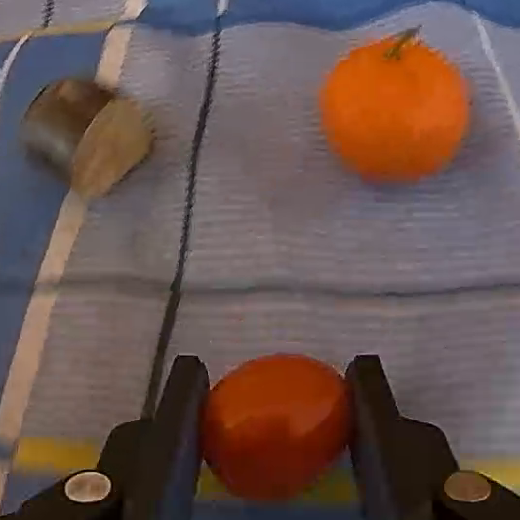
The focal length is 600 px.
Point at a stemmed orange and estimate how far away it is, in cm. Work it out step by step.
Location: (393, 113)
Edge pixels: (341, 57), (448, 164)
Apparent size = sqrt((448 - 341)^2 + (164 - 57)^2) = 151 px
Actual size ≈ 3.9 cm
Depth = focal length * actual size / apparent size = 600 * 3.9 / 151 = 15.5 cm
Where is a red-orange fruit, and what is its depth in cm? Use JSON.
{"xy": [279, 425], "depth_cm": 9.8}
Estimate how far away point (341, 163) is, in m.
0.165
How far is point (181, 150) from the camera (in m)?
0.175
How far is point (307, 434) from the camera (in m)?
0.099
